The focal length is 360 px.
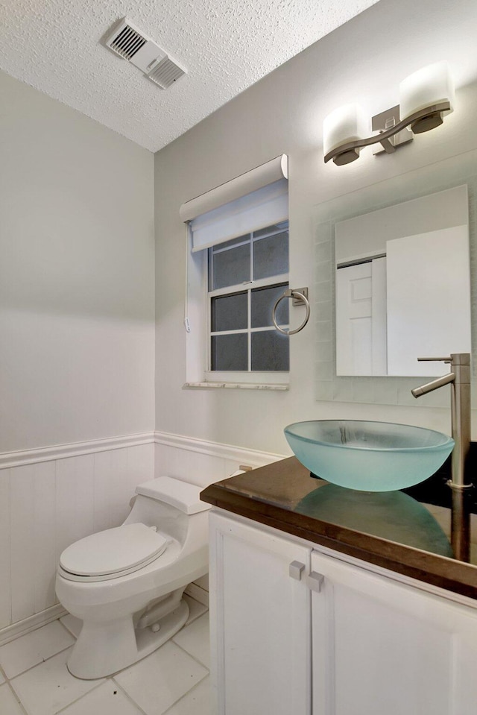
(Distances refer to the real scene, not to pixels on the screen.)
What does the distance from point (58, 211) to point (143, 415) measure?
1.17 metres

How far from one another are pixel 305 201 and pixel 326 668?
145 cm

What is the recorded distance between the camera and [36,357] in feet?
5.55

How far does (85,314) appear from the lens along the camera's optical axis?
1.88 m

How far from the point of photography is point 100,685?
4.44 ft

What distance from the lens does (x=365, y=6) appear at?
1.26 meters

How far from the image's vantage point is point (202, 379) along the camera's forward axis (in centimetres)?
205

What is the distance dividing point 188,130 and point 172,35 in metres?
0.58

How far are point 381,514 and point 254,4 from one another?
1679mm

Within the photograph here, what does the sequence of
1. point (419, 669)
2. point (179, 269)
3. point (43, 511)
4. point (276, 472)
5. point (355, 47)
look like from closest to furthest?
point (419, 669)
point (276, 472)
point (355, 47)
point (43, 511)
point (179, 269)

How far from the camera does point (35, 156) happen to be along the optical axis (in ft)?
5.58

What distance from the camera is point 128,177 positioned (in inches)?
81.7

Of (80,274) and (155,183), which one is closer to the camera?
(80,274)

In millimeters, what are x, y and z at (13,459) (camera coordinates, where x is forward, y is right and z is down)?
(1605, -1005, 455)

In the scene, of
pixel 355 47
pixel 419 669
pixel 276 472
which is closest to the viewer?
pixel 419 669

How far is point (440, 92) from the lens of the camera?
1025 mm

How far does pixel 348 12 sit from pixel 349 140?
520 millimetres

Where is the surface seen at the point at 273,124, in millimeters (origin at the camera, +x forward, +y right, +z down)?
(1572, 151, -1019)

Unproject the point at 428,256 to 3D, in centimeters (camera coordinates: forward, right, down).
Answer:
(113, 59, -32)

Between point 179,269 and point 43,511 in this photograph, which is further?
point 179,269

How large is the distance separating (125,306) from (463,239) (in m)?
1.65

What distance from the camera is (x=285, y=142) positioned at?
152 cm

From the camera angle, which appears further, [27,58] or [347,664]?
[27,58]
